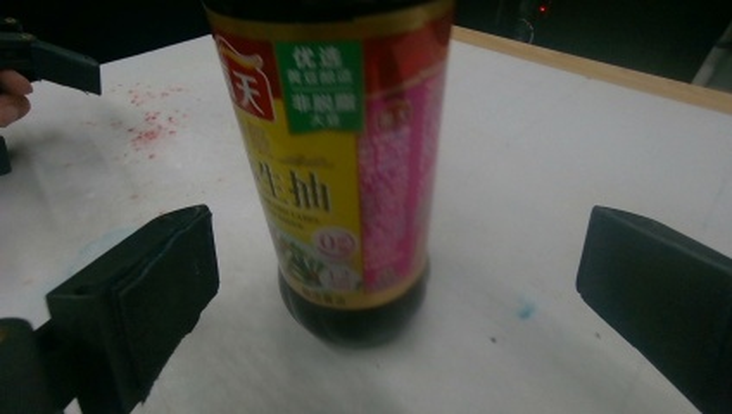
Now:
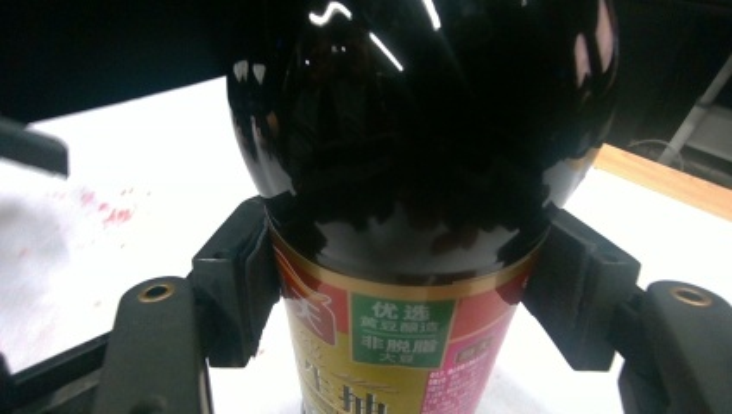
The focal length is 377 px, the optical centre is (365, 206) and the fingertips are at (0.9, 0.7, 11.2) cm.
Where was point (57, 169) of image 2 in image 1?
[90, 89]
